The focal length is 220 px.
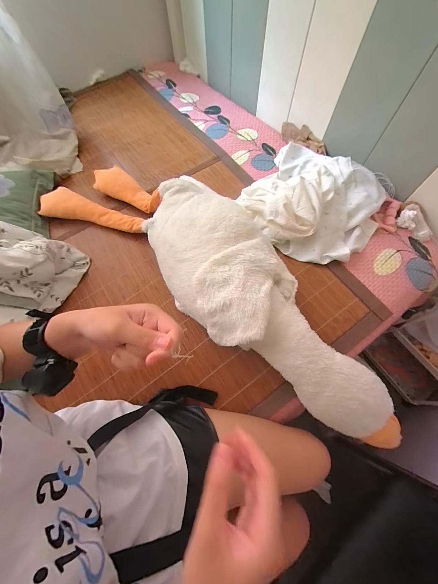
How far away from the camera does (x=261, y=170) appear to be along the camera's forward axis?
0.767 m

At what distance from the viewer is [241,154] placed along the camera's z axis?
808 millimetres

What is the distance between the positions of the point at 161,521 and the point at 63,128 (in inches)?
46.70

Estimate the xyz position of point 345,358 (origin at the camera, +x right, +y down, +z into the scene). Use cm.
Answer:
(24.9, 13.1, 44.0)

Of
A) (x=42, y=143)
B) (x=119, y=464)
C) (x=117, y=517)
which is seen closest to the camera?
(x=117, y=517)

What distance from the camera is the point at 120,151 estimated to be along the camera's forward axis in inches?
33.09

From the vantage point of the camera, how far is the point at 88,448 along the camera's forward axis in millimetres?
326

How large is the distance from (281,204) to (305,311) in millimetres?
283

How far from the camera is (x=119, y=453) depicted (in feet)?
1.151

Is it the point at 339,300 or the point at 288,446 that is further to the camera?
the point at 339,300

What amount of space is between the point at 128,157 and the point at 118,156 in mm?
46

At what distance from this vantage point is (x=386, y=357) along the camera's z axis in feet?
3.378

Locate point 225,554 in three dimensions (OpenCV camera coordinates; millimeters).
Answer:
(4, 189, 161)

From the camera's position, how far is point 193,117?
35.72 inches

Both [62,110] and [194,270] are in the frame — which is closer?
[194,270]

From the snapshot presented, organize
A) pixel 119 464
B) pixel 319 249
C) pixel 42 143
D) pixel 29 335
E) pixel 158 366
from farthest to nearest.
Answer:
pixel 42 143 → pixel 319 249 → pixel 158 366 → pixel 119 464 → pixel 29 335

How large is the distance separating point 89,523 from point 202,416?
0.755 ft

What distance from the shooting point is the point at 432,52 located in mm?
478

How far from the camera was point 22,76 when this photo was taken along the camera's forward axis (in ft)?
2.401

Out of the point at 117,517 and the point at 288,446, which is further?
the point at 288,446

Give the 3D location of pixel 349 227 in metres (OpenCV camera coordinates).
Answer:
(0.362, -0.178, 0.618)

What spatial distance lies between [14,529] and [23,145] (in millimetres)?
1222

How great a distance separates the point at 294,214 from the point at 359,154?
359 millimetres
